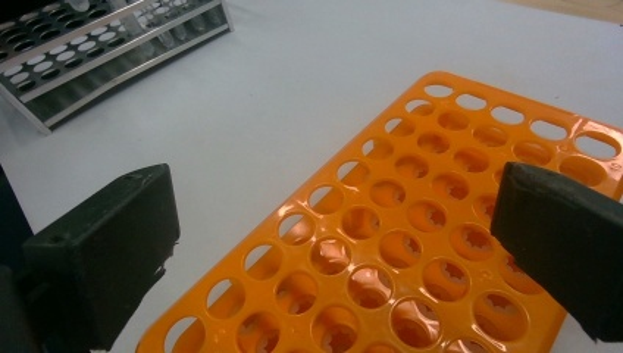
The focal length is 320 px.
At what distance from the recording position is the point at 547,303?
122mm

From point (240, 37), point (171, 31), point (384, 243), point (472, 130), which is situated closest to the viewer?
point (384, 243)

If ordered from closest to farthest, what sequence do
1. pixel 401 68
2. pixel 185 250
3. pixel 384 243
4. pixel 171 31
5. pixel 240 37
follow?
pixel 384 243
pixel 185 250
pixel 401 68
pixel 171 31
pixel 240 37

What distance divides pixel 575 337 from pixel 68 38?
43.4cm

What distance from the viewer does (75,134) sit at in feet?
1.03

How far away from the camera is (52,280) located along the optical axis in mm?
56

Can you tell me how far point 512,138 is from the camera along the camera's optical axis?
0.575 ft

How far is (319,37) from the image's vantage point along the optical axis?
0.37 metres

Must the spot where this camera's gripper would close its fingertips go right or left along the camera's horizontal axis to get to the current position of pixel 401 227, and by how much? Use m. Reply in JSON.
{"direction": "right", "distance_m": 0.034}

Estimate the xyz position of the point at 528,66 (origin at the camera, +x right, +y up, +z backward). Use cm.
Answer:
(19.7, 9.9, -28.7)

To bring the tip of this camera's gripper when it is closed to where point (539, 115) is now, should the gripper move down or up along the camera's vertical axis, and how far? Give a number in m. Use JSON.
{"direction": "up", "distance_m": 0.042}

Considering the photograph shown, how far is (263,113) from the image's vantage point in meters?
0.30

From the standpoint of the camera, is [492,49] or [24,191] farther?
[492,49]

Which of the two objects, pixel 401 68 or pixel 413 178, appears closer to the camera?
pixel 413 178

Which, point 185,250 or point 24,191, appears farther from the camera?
point 24,191

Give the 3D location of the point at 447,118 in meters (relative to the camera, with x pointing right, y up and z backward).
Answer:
(0.083, 0.035, -0.194)

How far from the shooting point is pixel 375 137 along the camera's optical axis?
0.623 feet

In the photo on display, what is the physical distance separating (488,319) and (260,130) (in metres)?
0.22

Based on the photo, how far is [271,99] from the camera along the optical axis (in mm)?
308

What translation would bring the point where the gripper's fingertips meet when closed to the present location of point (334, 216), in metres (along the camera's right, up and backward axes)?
(0.003, -0.014, -0.046)

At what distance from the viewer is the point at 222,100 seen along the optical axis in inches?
12.49

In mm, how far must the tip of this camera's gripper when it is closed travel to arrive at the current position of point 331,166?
69

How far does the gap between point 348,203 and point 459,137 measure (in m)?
0.08

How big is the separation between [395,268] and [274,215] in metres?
0.07

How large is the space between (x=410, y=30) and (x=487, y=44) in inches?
3.20

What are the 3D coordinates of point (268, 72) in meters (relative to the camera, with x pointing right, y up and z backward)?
(-0.045, 0.110, -0.338)
